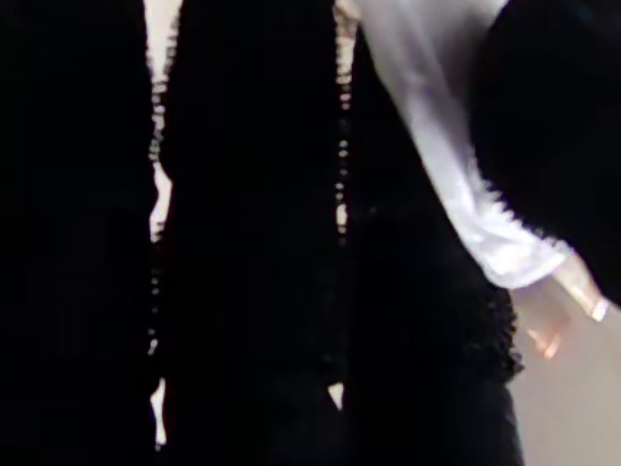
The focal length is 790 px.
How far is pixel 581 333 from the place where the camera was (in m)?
0.91

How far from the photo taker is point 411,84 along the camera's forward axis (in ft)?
0.33

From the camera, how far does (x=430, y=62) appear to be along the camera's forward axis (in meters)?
0.10

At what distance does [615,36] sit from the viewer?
0.08 m

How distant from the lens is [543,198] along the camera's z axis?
81mm

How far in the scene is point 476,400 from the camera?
0.332 feet
